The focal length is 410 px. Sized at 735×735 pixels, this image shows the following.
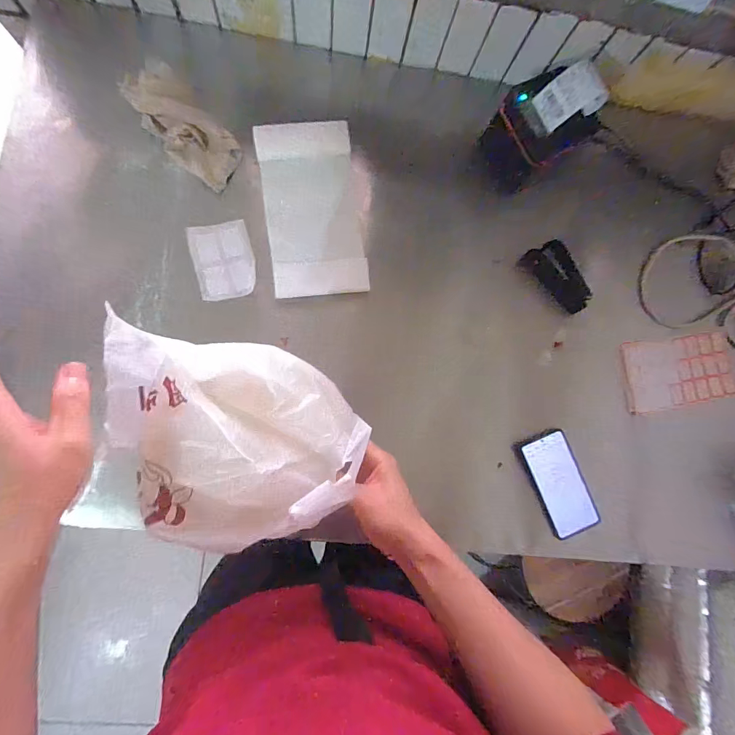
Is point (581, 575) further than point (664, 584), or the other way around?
point (581, 575)

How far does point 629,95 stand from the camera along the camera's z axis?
2.306ft

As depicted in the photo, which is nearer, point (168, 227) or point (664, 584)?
point (168, 227)

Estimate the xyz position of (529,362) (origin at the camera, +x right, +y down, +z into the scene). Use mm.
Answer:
(260, -9, 656)

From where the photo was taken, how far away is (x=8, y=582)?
26.0cm

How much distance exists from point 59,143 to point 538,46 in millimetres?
752

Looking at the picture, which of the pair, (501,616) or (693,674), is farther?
(693,674)

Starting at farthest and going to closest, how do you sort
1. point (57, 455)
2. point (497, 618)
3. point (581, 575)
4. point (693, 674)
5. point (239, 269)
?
1. point (581, 575)
2. point (693, 674)
3. point (239, 269)
4. point (497, 618)
5. point (57, 455)

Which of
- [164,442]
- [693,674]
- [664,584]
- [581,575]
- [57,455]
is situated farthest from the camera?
[581,575]

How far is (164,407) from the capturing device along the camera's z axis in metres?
0.333

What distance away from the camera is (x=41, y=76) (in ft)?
2.025

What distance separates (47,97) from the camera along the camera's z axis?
2.026ft

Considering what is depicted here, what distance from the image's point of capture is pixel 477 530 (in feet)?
2.206

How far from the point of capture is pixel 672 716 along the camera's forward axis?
0.812 m

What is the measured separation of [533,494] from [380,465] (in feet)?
1.162

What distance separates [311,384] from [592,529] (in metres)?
0.533

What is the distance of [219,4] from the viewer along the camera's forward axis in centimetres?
62.7

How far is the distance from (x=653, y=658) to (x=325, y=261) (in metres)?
1.053

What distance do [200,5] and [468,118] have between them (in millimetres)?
462

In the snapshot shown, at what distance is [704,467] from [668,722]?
53.7 centimetres

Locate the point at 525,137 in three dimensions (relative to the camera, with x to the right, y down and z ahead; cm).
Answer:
(23.5, -34.3, 60.9)

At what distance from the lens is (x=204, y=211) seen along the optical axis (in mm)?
692

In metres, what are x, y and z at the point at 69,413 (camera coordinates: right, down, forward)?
(-0.202, 0.031, 0.276)
